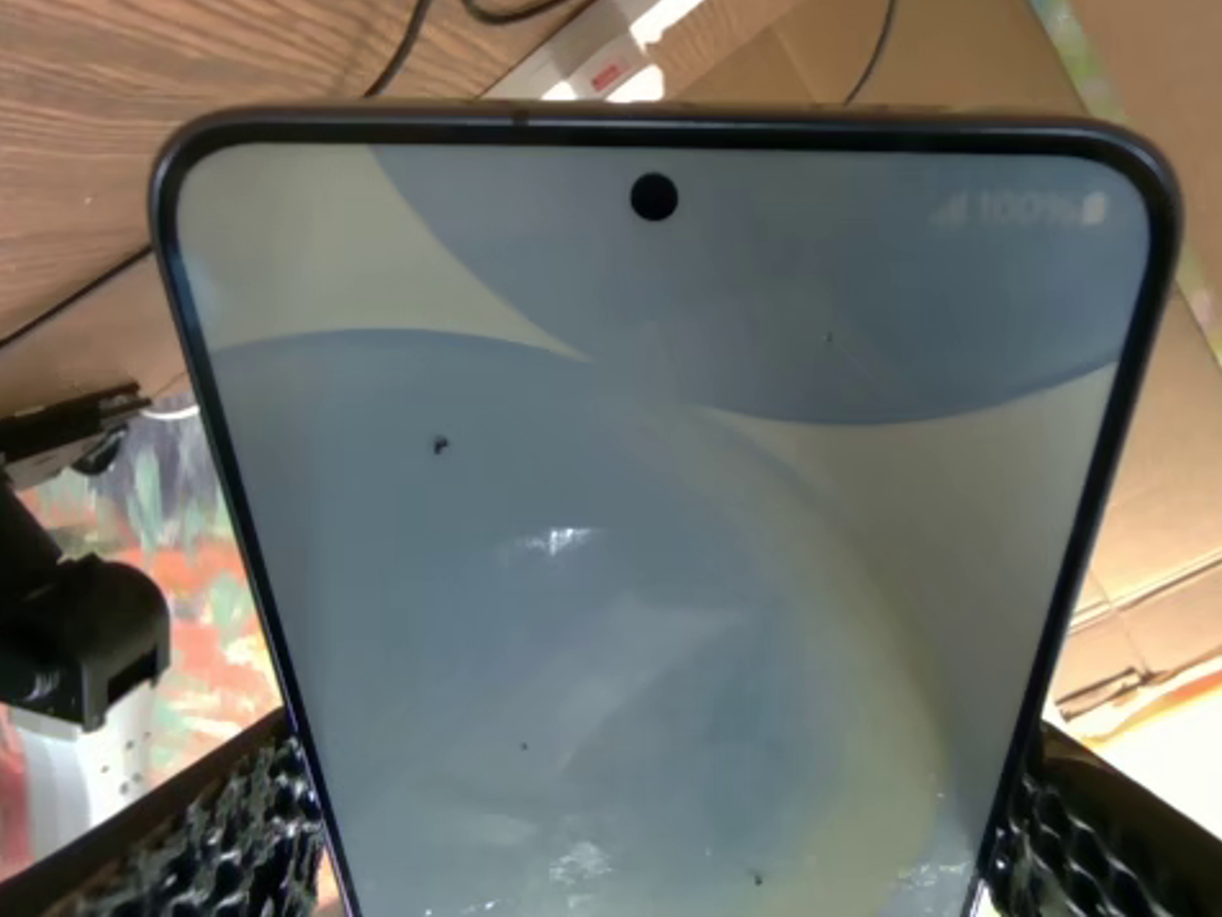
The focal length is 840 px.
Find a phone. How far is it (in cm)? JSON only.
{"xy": [668, 376], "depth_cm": 6.6}
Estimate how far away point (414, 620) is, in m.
0.077
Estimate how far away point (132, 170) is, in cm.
33.7
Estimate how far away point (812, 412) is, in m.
0.067
